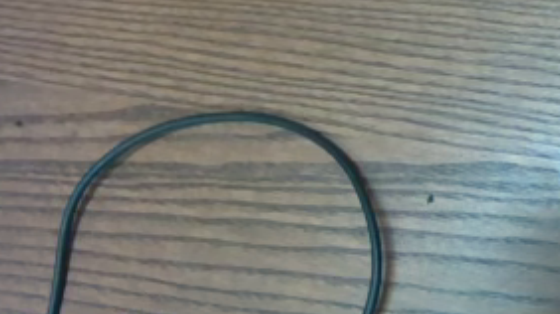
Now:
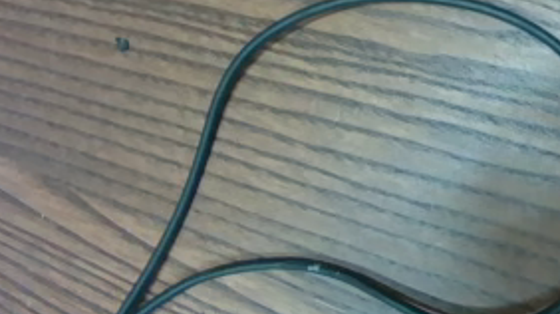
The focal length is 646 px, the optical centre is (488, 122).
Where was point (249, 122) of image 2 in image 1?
[92, 249]
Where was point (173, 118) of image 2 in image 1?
[35, 258]
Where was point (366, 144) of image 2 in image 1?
[183, 249]
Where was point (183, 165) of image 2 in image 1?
[47, 297]
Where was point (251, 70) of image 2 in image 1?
[89, 205]
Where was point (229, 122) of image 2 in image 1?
[77, 253]
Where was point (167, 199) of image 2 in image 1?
out of view
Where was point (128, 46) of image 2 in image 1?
out of view
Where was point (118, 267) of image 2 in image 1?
out of view
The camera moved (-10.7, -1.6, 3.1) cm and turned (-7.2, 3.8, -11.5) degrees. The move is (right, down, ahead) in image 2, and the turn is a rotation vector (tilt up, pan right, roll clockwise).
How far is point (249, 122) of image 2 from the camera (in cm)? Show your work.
In image 1: (92, 249)
Lens distortion: small
Corrected for the turn = (92, 249) rotated by (7.2, -3.8, 11.5) degrees = (25, 82)
Disparity in x = 25 - 249 = -224 px
Pixels from centre = 25 - 488 = -463 px
Depth = (focal length * move right - pixels from centre * move ahead) / disparity = (646 * (-10.7) - (-463) * 3.1) / (-224) = (-6912.2 - (-1435.3)) / (-224) = -5476.9 / (-224) = 24.5 cm
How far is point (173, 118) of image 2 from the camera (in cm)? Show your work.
In image 1: (35, 258)
Lens distortion: too large to triangulate
Estimated depth ~ 24.6 cm
